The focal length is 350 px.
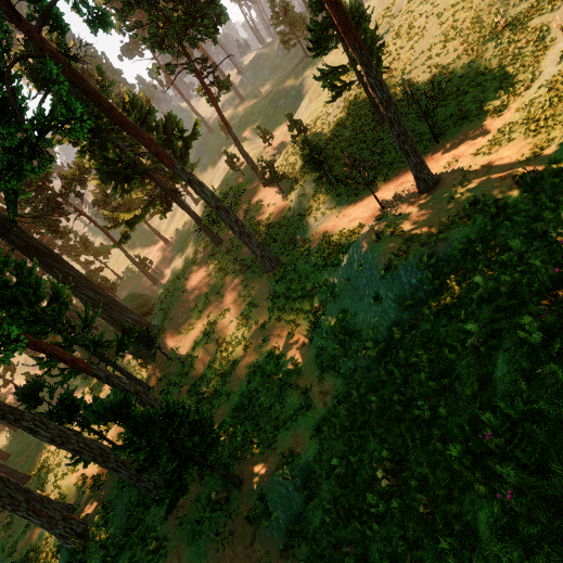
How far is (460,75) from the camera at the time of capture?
744 inches

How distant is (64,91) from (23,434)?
37603mm

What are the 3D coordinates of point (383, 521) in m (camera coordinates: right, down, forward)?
(2.48, 5.81, 7.89)

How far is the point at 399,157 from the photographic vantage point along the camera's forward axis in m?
19.2

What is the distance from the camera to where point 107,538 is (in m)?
14.6

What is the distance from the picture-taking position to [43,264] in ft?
79.6

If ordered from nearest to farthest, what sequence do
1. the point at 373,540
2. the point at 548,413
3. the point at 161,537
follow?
the point at 548,413, the point at 373,540, the point at 161,537

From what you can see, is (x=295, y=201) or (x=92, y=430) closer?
(x=92, y=430)

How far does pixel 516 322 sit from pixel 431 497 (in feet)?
12.0

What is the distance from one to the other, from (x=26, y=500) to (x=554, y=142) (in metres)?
23.6

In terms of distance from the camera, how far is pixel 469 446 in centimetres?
519

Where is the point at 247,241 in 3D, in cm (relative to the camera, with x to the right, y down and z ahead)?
(-214, -256, 2337)

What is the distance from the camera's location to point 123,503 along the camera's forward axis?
51.6 ft

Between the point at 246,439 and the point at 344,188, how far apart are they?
15.2m

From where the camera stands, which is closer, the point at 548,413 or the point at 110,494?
the point at 548,413

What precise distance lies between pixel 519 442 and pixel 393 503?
12.6 ft

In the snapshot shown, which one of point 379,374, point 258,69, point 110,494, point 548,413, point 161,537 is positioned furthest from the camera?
point 258,69

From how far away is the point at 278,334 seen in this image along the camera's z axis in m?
18.4

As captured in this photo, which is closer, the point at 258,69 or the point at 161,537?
the point at 161,537

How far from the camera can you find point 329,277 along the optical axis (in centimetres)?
1757

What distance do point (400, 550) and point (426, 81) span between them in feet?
77.6

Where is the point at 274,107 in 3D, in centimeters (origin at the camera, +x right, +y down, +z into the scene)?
(-74, -2523, 5294)

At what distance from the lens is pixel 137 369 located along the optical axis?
27.7 meters
